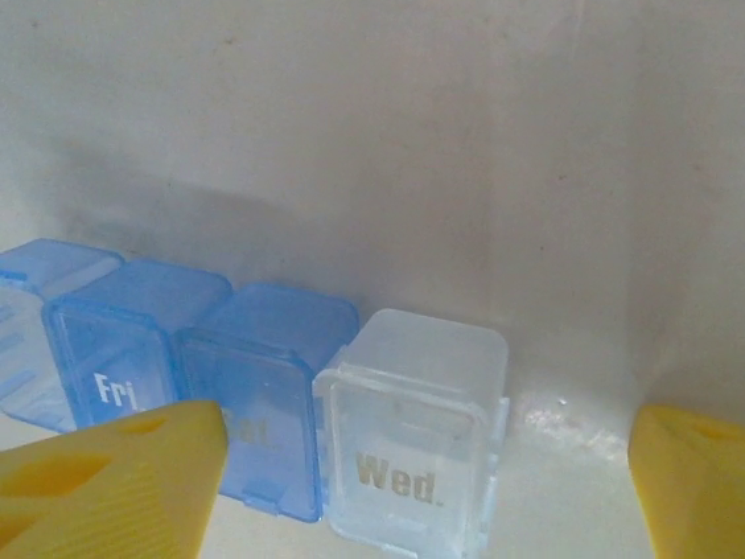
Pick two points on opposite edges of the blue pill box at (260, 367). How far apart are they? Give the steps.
Real span ≈ 4.1 cm
Edges: (235, 496), (276, 285)
Apparent span = √((276 − 235)² + (496 − 285)²) = 215 px
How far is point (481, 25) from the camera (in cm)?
8.4
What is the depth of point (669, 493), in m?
0.08
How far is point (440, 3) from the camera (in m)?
0.09
